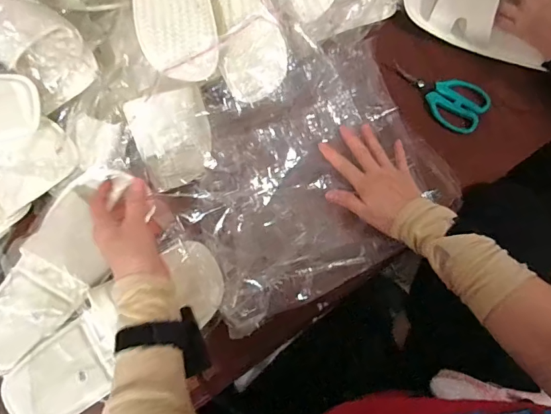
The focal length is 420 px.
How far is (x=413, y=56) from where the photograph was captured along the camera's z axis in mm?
631

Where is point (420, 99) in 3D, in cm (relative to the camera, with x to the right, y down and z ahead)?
(22.1, -16.3, 62.2)

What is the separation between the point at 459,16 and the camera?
619 millimetres

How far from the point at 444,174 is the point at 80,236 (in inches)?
18.46

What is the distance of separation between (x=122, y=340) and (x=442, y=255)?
0.330 m

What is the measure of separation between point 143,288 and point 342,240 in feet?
0.857

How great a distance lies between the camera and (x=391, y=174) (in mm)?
538

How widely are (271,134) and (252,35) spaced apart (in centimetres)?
13.3

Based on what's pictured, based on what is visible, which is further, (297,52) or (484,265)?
(297,52)

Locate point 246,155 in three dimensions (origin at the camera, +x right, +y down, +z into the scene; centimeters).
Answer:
(-3.7, -7.0, 57.4)

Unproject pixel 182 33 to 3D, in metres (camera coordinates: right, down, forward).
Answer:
(-0.117, -0.221, 0.544)

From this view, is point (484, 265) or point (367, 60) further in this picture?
point (367, 60)

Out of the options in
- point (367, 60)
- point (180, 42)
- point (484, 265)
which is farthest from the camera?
point (367, 60)

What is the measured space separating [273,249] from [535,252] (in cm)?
57.9

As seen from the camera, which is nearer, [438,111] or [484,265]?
[484,265]

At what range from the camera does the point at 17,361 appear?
0.532 m

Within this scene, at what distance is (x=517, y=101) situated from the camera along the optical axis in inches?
24.22

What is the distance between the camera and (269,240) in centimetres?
56.3

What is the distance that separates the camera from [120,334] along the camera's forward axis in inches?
15.92

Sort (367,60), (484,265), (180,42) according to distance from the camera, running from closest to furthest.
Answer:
(484,265) < (180,42) < (367,60)

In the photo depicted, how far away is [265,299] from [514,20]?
0.562m

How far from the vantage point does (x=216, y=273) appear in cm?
54.8

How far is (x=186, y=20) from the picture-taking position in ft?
1.796
